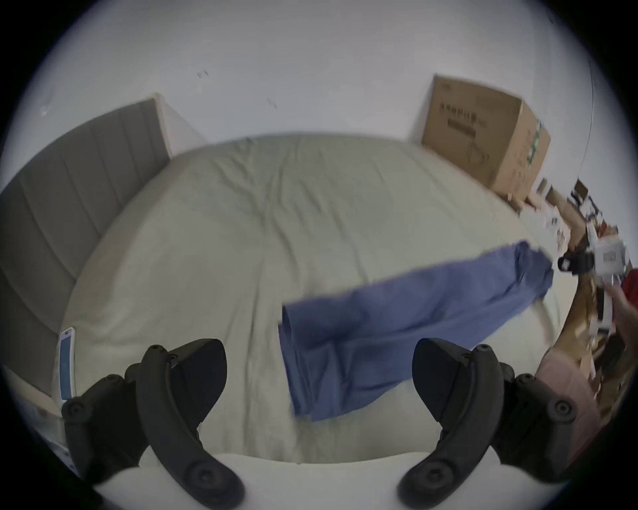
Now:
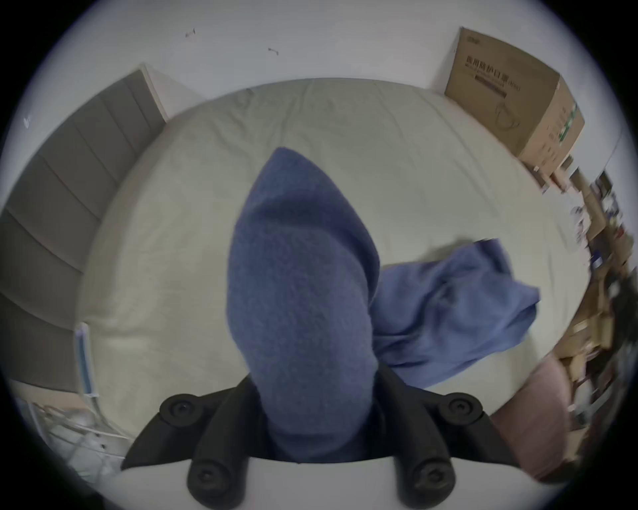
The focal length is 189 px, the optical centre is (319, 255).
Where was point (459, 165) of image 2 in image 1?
[436, 200]
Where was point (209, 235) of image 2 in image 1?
[213, 257]
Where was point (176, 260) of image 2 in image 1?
[177, 278]
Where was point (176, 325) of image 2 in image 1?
[170, 338]
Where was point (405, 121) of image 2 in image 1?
[386, 167]
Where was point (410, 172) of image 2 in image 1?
[393, 208]
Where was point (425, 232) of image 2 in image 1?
[410, 255]
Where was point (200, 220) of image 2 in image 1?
[204, 245]
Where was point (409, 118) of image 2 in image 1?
[389, 165]
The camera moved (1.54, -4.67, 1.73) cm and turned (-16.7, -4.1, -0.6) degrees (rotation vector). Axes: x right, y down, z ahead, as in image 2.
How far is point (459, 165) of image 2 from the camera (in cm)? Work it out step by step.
Same point in image 1: (436, 200)
Lens distortion: too large to triangulate
Estimated depth: about 32.2 cm
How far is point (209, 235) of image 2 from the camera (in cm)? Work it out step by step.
Same point in image 1: (213, 257)
Lens distortion: too large to triangulate
Estimated depth: about 24.8 cm
